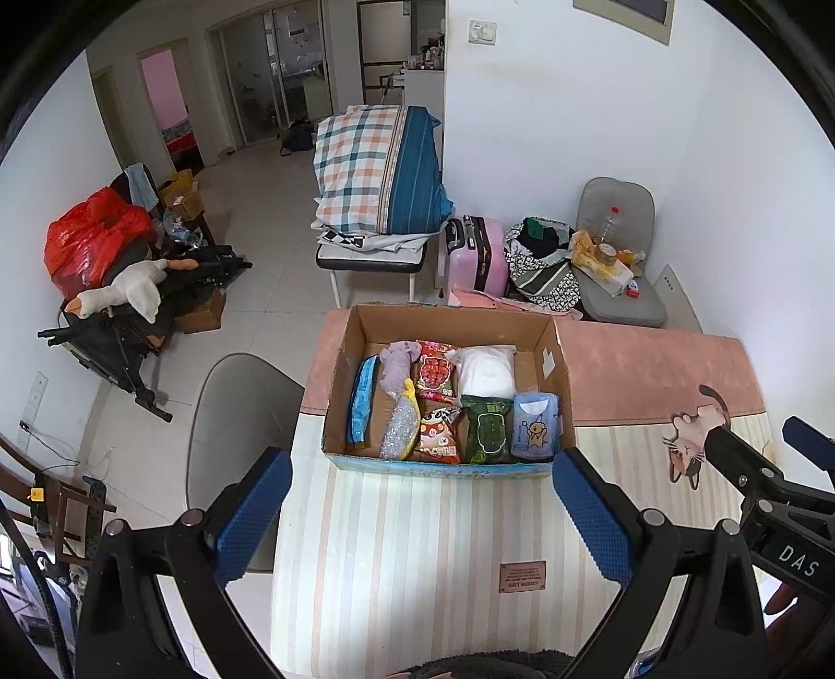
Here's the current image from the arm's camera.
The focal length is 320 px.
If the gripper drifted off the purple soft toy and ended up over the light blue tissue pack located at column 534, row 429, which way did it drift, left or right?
Right

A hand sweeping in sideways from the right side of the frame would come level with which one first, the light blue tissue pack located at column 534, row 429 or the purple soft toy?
The light blue tissue pack

